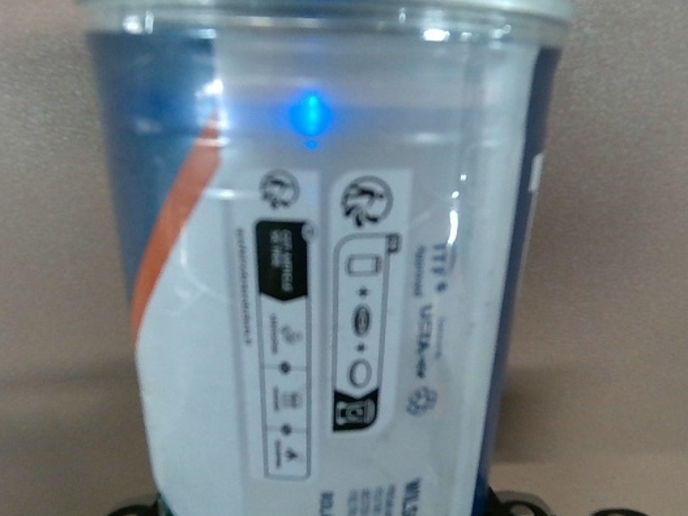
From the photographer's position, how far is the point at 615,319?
13.3 cm

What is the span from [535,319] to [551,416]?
0.111 ft

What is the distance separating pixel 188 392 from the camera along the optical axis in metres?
0.08

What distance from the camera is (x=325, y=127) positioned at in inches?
2.71

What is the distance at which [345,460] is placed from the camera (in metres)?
0.08

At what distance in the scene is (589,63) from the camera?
0.11m

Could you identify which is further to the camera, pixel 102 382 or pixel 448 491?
pixel 102 382

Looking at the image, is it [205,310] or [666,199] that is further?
[666,199]

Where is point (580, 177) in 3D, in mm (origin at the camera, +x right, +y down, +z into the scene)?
(58, -20, 121)

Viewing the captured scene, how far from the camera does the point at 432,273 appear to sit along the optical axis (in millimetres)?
78

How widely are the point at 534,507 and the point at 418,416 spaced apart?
0.05 metres

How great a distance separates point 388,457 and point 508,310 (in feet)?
0.11

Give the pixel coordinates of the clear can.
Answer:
(338, 295)

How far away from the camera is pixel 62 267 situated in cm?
14.8

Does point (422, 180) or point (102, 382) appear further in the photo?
point (102, 382)

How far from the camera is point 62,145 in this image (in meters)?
0.13

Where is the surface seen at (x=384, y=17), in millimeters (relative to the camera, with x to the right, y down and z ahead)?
(6, -32, 69)

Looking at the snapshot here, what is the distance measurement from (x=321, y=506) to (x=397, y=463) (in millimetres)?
15
